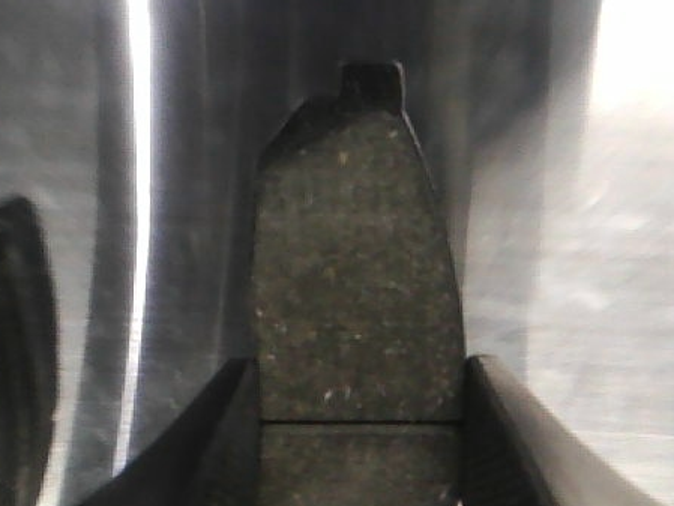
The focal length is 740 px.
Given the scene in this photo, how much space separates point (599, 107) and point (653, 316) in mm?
46

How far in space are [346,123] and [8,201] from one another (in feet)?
0.30

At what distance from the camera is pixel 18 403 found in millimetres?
165

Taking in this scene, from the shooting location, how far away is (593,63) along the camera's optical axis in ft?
0.50

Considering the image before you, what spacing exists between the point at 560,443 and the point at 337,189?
0.05m

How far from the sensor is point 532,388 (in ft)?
0.53

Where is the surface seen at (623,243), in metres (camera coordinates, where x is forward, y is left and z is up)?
(0.156, -0.061, 0.002)

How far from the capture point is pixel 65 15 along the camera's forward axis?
0.16m

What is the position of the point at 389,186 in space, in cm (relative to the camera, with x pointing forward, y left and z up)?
(11.4, -0.8, 1.0)

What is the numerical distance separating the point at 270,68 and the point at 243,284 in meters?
0.05

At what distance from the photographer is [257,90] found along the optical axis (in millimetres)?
158

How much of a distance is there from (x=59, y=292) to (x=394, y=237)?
89mm

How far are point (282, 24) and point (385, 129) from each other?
0.177ft

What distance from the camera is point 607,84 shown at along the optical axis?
0.500ft

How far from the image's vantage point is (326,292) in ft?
0.37

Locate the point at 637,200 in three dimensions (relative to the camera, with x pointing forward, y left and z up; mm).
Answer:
(155, -63, 11)

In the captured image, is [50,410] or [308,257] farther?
[50,410]

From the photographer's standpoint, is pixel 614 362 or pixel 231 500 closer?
pixel 231 500

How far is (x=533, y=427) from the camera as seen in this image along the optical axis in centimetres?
9.2

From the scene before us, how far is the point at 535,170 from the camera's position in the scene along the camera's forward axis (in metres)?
0.16

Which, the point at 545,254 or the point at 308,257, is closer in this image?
the point at 308,257
